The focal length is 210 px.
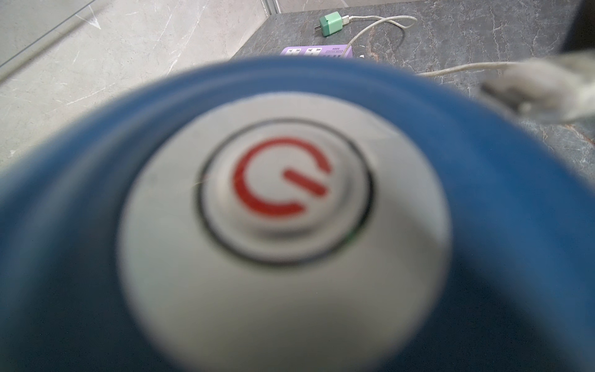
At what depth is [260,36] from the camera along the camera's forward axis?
1.973ft

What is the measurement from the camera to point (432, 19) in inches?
15.72

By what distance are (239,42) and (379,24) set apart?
0.42 meters

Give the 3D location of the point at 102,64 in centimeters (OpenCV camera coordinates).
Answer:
(-40.2, -21.9, 43.0)

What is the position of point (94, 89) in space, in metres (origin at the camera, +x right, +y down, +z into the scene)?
(-0.419, -0.171, 0.430)

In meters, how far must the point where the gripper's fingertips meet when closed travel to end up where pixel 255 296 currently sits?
0.02

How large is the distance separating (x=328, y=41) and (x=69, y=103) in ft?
1.79

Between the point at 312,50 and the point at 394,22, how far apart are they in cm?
17.9

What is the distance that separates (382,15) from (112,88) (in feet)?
2.00

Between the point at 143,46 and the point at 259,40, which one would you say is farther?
the point at 259,40

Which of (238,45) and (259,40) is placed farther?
(238,45)

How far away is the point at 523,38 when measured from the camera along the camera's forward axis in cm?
31.2

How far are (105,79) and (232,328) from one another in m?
0.58

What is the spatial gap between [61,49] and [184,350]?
574 mm

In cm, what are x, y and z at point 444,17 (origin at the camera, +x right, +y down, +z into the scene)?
(28.0, -28.4, 39.2)

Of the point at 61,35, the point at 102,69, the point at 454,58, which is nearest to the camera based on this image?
the point at 454,58

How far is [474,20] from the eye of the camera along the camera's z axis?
36.3 cm

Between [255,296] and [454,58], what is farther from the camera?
[454,58]

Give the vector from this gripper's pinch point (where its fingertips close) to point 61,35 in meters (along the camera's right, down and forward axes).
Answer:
(-0.428, -0.292, 0.282)

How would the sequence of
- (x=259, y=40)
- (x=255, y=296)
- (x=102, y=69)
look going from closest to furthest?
(x=255, y=296)
(x=102, y=69)
(x=259, y=40)

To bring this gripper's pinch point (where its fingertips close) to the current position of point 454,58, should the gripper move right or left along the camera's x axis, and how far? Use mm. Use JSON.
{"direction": "right", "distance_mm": 253}

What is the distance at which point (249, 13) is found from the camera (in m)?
0.66

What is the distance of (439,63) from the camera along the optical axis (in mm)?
338

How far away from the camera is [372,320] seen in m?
0.07

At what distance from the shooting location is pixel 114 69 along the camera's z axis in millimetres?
446

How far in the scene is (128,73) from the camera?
467 millimetres
